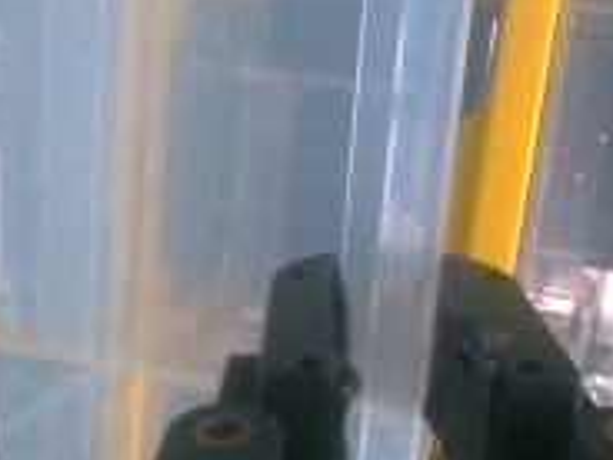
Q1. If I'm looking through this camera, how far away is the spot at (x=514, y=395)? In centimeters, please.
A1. 7.4 centimeters

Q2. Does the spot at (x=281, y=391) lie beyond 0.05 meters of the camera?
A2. yep

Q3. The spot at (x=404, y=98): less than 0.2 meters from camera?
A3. yep

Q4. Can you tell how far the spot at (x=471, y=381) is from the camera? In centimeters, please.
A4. 8.1 centimeters

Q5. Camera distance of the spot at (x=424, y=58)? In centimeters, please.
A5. 8.5 centimeters

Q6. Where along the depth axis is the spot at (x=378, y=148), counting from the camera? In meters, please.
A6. 0.088 meters

